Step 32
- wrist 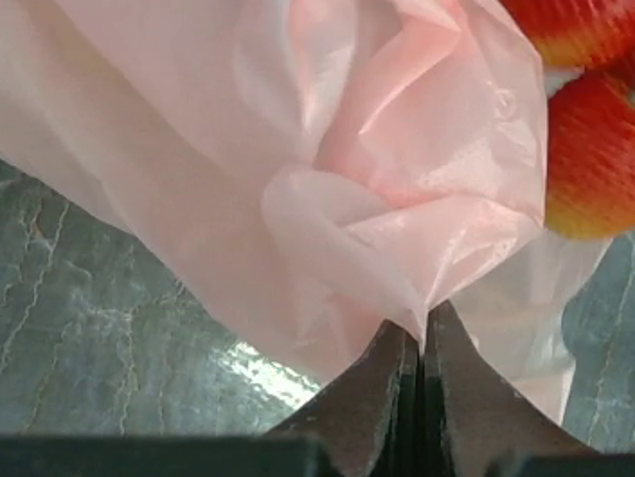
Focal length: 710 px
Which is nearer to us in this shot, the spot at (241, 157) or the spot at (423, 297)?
spot at (423, 297)
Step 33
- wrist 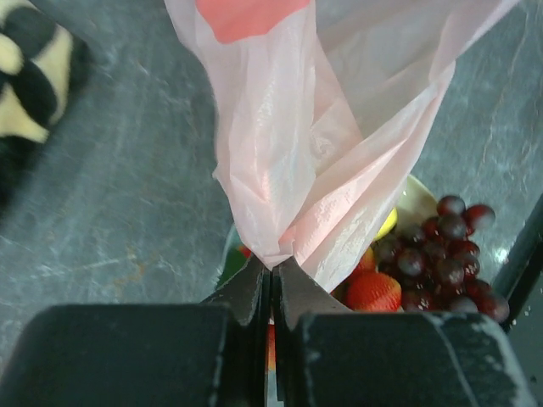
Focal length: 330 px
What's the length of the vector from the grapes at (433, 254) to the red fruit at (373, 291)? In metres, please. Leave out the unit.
0.054
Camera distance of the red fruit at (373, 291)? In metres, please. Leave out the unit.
0.230
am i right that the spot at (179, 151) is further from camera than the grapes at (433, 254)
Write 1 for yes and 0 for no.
1
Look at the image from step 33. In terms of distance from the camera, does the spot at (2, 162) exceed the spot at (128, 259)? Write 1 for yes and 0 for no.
0
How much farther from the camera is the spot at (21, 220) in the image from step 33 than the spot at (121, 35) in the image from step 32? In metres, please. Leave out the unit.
0.136
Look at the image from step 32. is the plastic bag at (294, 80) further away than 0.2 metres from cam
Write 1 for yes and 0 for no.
0
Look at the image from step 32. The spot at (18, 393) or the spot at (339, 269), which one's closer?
spot at (339, 269)
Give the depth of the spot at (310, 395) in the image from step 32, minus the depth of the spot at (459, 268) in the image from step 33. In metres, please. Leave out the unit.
0.125
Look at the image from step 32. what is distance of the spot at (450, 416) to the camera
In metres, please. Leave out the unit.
0.085
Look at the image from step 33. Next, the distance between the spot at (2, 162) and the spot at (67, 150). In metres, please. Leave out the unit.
0.057
